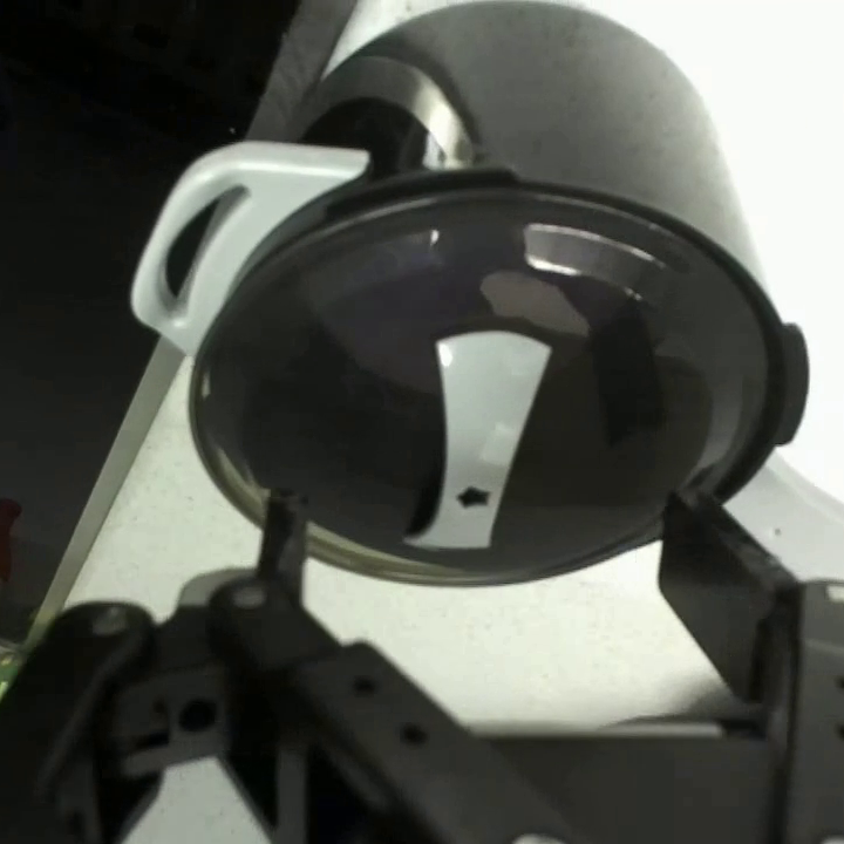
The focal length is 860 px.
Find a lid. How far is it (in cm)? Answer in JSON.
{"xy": [487, 359], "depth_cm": 14.3}
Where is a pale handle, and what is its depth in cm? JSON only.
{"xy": [267, 177], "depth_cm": 14.4}
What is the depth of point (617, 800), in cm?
8.6
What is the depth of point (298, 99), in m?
0.215
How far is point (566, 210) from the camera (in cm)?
12.6
